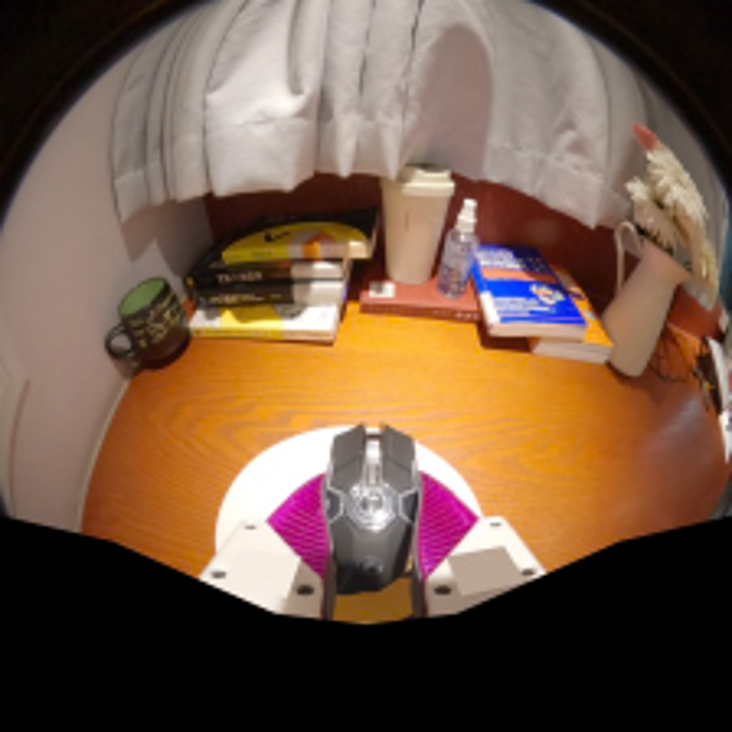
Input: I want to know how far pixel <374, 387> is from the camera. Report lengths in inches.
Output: 12.0 inches from the camera.
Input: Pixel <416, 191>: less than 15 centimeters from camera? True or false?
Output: false
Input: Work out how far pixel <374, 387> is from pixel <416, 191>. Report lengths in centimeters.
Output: Just about 22.6 centimeters.
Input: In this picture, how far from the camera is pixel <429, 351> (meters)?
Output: Pixel <429, 351> sits about 0.339 meters away.
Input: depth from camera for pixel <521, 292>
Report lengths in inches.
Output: Its depth is about 13.4 inches.
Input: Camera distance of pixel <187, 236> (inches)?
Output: 15.3 inches.
